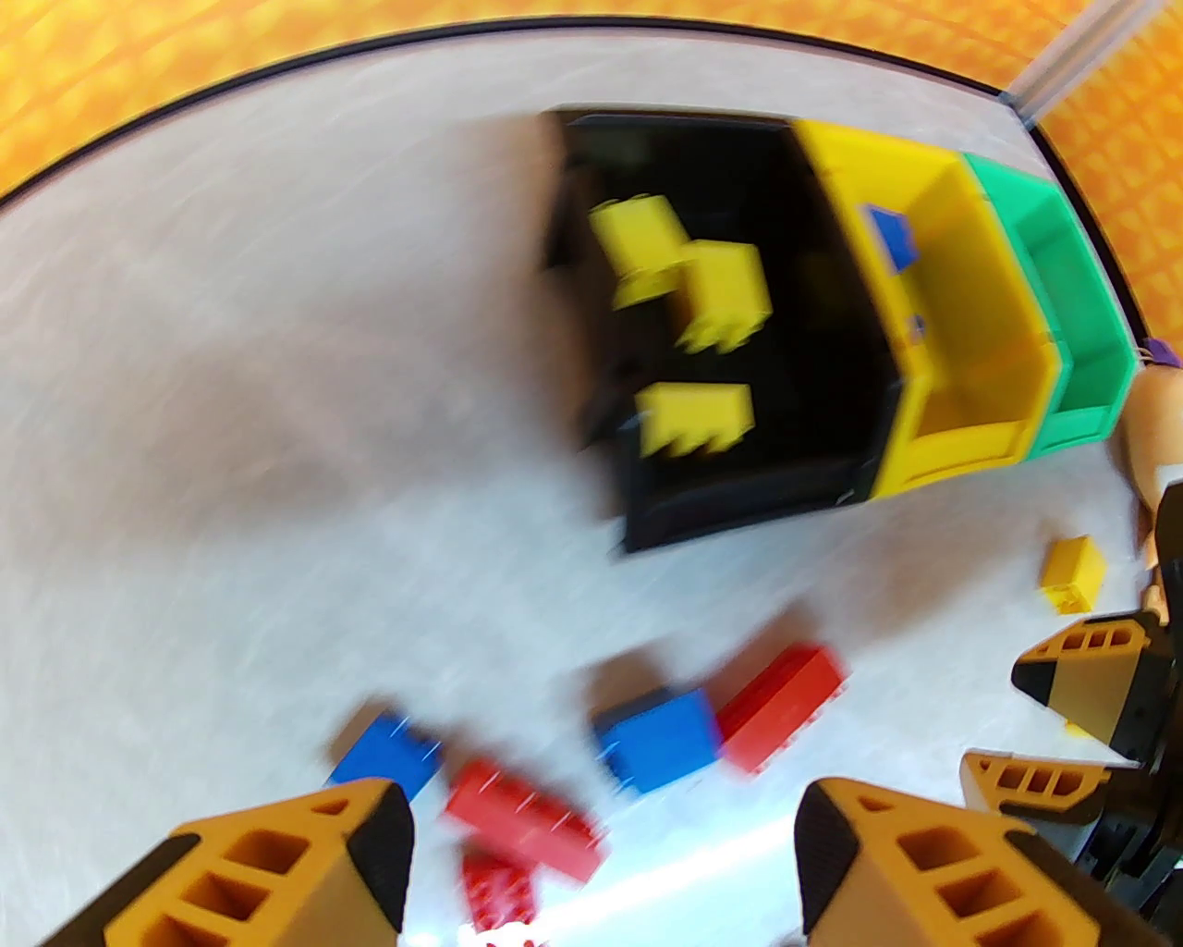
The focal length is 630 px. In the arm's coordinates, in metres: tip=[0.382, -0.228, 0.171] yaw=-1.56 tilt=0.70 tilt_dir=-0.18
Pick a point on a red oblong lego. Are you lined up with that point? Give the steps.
Red oblong lego: at (762, 718)
Where the gripper would land, going straight down: (497, 691)
Error right in the picture ≈ 0.102 m
Error up in the picture ≈ -0.013 m
Picture right, in the arm's axes = (cos(yaw), sin(yaw)) = (cos(-1.56), sin(-1.56)) = (0.011, -1.000)
Picture up, in the arm's axes = (-sin(yaw), cos(yaw)) = (1.000, 0.011)
Move = error right × picture right + error up × picture up = 0.102 × (0.011, -1.000) + (-0.013) × (1.000, 0.011) = (-0.012, -0.102) m
Goal = tip + move = (0.382, -0.228) + (-0.012, -0.102) = (0.370, -0.330) m
Length of the move = √((-0.012)² + (-0.102)²) = 0.103 m
Lined up (within 0.02 m)? 0.103 ≥ 0.02, so no
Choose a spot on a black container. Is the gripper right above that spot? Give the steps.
Black container: at (737, 178)
Where the gripper would land, going straight down: (497, 691)
Error right in the picture ≈ 0.106 m
Error up in the picture ≈ 0.235 m
Picture right, in the arm's axes = (cos(yaw), sin(yaw)) = (cos(-1.56), sin(-1.56)) = (0.011, -1.000)
Picture up, in the arm's axes = (-sin(yaw), cos(yaw)) = (1.000, 0.011)
Move = error right × picture right + error up × picture up = 0.106 × (0.011, -1.000) + 0.235 × (1.000, 0.011) = (0.236, -0.103) m
Goal = tip + move = (0.382, -0.228) + (0.236, -0.103) = (0.618, -0.331) m
Length of the move = √(0.236² + (-0.103)²) = 0.257 m
Lined up (within 0.02 m)? 0.257 ≥ 0.02, so no
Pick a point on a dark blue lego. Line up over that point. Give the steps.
Dark blue lego: at (893, 225)
Where the gripper would land, going straight down: (497, 691)
Error right in the picture ≈ 0.206 m
Error up in the picture ≈ 0.235 m
Picture right, in the arm's axes = (cos(yaw), sin(yaw)) = (cos(-1.56), sin(-1.56)) = (0.011, -1.000)
Picture up, in the arm's axes = (-sin(yaw), cos(yaw)) = (1.000, 0.011)
Move = error right × picture right + error up × picture up = 0.206 × (0.011, -1.000) + 0.235 × (1.000, 0.011) = (0.237, -0.203) m
Goal = tip + move = (0.382, -0.228) + (0.237, -0.203) = (0.619, -0.431) m
Length of the move = √(0.237² + (-0.203)²) = 0.312 m
Already lined up (within 0.02 m)? 0.312 ≥ 0.02, so no
